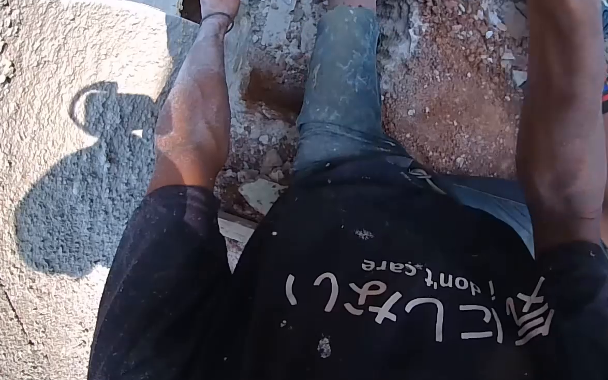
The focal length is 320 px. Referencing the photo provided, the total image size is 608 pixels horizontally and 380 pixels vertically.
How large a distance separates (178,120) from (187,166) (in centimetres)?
6.9

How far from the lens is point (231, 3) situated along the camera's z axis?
431mm

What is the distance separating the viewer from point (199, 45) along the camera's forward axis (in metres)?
0.379

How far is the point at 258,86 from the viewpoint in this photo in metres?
1.082

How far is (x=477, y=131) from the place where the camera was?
0.541m

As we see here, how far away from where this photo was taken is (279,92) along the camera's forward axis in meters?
1.086

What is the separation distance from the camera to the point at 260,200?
611mm

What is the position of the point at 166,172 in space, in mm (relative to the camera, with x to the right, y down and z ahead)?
(-116, -13, 251)

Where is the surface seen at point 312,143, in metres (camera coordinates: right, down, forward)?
(0.013, -0.070, 0.480)

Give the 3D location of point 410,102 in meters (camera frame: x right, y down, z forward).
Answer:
(0.206, -0.166, 0.571)

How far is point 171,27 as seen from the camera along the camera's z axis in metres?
0.361

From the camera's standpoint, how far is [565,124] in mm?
144

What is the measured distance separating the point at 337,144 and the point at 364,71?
0.420 feet

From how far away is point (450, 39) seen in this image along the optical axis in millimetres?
520

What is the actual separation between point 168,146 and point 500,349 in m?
0.326
